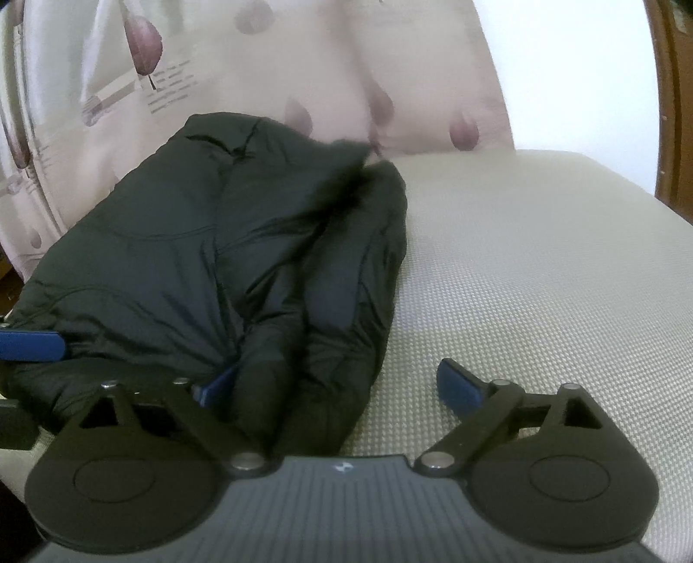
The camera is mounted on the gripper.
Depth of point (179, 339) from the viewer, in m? 0.177 m
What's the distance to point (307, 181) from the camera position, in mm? 207 mm
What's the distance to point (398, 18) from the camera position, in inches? 14.6 in
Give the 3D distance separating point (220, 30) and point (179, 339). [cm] 57.3 cm
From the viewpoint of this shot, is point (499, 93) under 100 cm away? yes
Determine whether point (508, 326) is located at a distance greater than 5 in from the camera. yes
